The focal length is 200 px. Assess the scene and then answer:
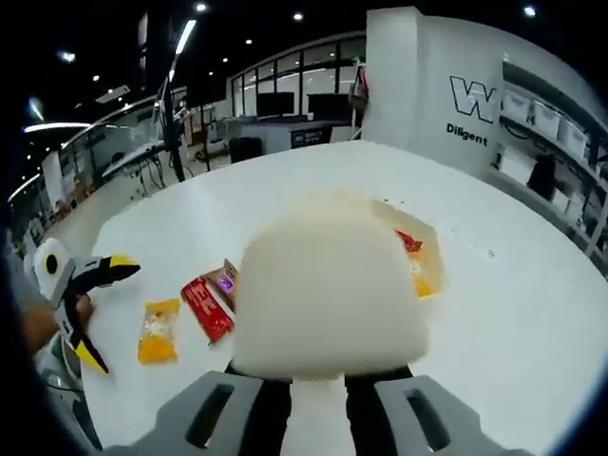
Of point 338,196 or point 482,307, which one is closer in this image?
point 482,307

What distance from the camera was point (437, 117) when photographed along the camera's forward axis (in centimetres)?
173.3

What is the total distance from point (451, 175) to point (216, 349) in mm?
827

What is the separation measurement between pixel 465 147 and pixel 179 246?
103.15 inches

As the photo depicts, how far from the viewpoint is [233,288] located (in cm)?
18.9

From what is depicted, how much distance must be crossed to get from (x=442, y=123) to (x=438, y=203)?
2205 millimetres

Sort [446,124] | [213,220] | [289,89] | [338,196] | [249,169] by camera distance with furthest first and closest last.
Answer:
[289,89]
[446,124]
[249,169]
[338,196]
[213,220]

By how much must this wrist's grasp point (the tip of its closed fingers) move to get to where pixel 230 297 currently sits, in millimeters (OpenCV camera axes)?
(-97, 5, 55)

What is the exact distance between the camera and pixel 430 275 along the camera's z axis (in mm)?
193

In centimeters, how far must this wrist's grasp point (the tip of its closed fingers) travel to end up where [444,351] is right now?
13.0

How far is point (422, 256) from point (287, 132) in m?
2.040

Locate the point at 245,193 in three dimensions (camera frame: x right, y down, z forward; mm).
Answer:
(-152, -96, 408)

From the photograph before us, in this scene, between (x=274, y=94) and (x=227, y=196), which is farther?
(x=274, y=94)

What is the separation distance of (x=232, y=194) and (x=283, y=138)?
72.23 inches

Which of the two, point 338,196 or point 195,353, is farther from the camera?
point 338,196

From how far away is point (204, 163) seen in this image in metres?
3.217

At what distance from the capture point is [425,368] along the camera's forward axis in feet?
0.446

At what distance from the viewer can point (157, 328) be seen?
141 mm

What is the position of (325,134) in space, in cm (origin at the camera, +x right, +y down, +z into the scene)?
(10.8, -118.1, 207.8)

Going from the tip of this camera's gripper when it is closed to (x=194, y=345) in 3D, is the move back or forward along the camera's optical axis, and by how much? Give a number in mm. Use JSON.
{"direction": "forward", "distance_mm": 23}

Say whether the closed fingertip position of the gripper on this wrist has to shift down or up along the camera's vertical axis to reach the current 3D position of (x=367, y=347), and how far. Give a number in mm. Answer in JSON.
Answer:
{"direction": "up", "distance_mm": 20}

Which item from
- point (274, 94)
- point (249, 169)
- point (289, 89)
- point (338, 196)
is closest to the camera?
point (338, 196)

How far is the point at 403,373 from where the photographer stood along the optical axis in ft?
0.198

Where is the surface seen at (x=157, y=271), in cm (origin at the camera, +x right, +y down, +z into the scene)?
(-22.9, 4.8, 22.1)

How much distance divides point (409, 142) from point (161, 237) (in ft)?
8.086

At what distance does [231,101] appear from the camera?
14.524ft

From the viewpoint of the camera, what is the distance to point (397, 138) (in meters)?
2.031
